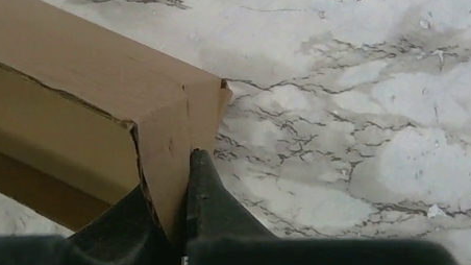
Q1. How far is it, along the gripper's heading, from the fingertips to the box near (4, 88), in mm?
A1. Approximately 95 mm.

Q2. In which direction and by how much should the end effector translate sideways to align with the box, in mm?
A2. 112 mm to the left.

